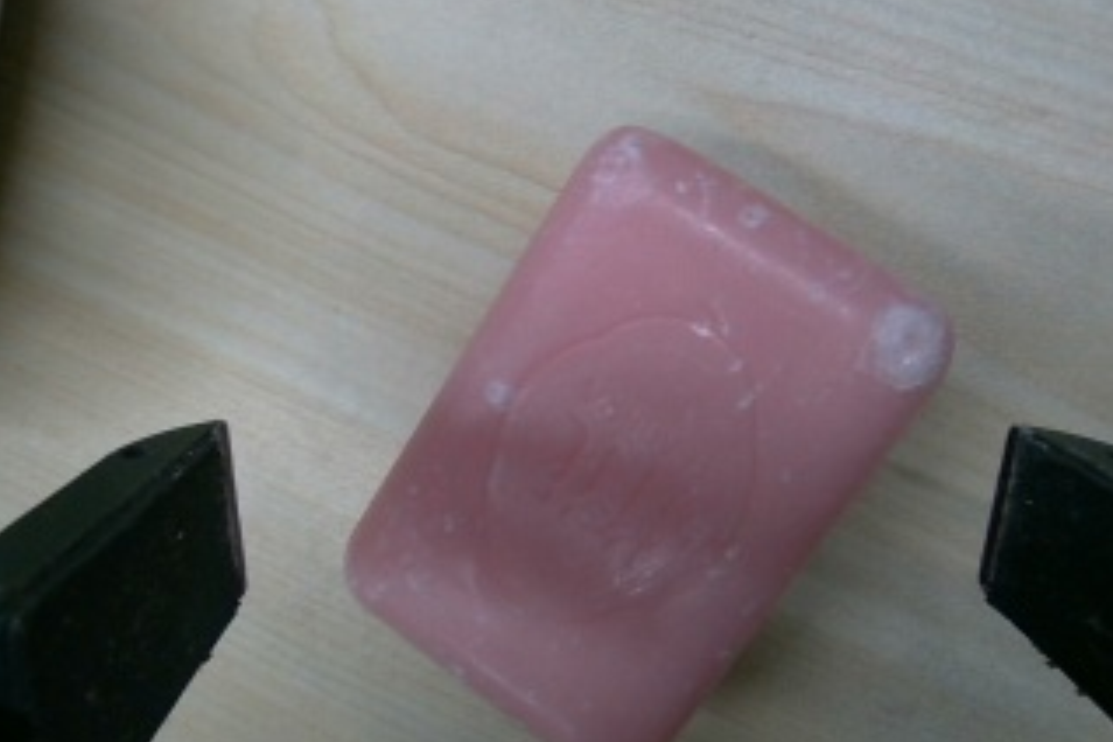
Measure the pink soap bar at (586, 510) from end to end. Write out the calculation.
True size ≈ 7.2 cm
Edge pixels: (465, 678), (798, 219)
Apparent size = √((798 - 465)² + (678 - 219)²) = 567 px
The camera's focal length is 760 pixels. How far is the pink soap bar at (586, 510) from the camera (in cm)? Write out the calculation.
Distance from the camera = focal length · true size / apparent size = 760 · 7.2 / 567 = 9.7 cm
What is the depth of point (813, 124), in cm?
11.5
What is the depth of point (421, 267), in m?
0.129
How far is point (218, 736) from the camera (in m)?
0.144
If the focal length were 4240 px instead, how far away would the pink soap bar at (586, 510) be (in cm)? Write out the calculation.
Distance from the camera = focal length · true size / apparent size = 4240 · 7.2 / 567 = 53.8 cm
